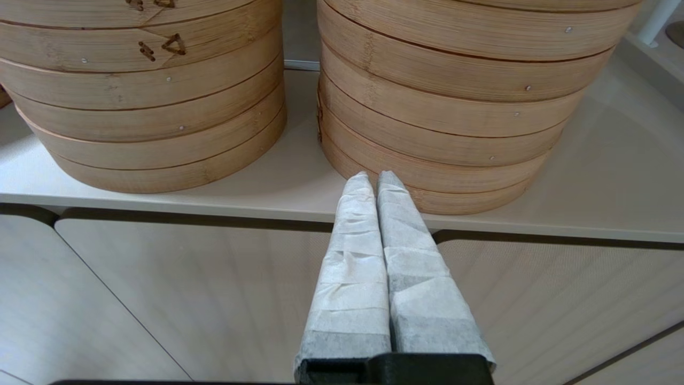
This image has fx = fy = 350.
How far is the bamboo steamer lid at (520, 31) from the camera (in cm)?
21.9
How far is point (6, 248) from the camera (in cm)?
36.3
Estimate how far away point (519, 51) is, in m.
0.204
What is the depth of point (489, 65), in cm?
21.1
